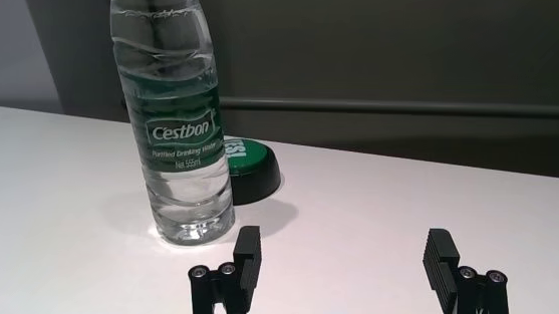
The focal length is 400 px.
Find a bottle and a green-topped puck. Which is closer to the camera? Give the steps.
Bottle: pixel (165, 57), depth: about 23.8 cm
Green-topped puck: pixel (256, 178), depth: about 36.3 cm
Compare the depths: 23.8 < 36.3
Closer to the camera: bottle
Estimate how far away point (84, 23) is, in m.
0.629
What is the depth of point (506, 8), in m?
0.752
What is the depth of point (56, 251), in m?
0.303
